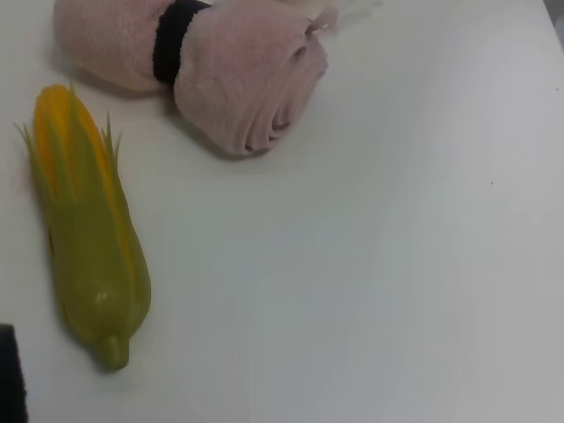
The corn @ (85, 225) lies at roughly 39.1 cm from the camera.
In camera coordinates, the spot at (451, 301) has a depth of 41.4 cm.
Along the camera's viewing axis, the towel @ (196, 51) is 43.3 cm out.
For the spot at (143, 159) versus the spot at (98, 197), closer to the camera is the spot at (98, 197).
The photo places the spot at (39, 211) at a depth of 44.6 cm.
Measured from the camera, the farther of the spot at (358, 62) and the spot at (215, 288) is the spot at (358, 62).
